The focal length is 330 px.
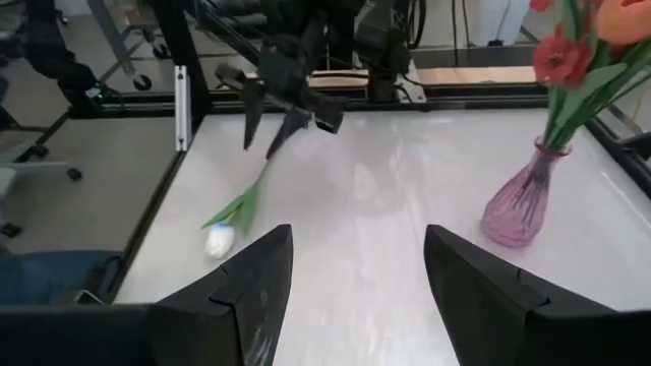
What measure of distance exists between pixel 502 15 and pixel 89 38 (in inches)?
136.38

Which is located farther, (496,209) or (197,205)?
(197,205)

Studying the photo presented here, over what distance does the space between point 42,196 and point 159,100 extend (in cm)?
148.5

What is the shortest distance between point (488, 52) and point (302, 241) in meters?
2.556

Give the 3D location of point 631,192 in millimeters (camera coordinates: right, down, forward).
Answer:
(442, 12, 475)

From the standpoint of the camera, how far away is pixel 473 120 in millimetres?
614

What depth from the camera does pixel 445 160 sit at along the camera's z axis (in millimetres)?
540

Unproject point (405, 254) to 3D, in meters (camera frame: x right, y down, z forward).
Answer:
(0.097, 0.089, 0.418)

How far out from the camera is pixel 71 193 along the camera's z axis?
1658mm

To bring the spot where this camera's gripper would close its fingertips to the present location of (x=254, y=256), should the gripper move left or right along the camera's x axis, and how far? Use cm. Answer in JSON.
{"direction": "left", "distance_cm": 2.9}

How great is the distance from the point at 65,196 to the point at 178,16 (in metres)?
1.597

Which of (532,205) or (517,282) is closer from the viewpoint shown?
(517,282)

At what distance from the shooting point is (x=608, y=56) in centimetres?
24.7

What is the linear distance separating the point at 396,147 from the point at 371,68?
6.48 inches

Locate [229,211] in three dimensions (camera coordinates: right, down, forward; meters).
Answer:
(-0.140, 0.038, 0.457)

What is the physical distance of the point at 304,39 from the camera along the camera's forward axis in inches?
16.25

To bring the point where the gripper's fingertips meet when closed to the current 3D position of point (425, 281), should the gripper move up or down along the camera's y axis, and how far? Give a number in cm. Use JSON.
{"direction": "down", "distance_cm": 9.7}

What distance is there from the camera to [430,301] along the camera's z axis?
0.373 metres

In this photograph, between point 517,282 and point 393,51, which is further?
point 393,51

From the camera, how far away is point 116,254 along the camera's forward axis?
1.432 ft

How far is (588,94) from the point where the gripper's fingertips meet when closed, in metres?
0.269

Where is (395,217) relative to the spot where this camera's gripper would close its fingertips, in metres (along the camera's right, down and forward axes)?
(0.082, 0.027, 0.352)

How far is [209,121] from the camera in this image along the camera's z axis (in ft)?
2.114

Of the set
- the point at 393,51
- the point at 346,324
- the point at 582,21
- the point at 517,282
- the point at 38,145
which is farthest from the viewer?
the point at 38,145

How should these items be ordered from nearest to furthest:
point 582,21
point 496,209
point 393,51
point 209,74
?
point 582,21, point 496,209, point 393,51, point 209,74

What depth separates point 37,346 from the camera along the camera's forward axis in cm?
3.4

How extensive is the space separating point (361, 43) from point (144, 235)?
1.518 feet
